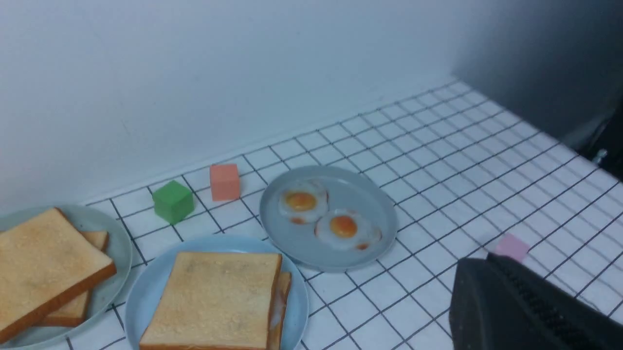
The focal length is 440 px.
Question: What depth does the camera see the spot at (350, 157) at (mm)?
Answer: 721 mm

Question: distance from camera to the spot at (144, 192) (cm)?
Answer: 59.8 cm

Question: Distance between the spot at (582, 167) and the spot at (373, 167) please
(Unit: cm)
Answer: 39.2 cm

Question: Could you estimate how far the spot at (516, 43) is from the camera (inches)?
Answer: 41.1 in

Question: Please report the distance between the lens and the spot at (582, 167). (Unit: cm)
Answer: 79.0 cm

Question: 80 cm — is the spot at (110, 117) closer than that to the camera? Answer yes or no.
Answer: Yes

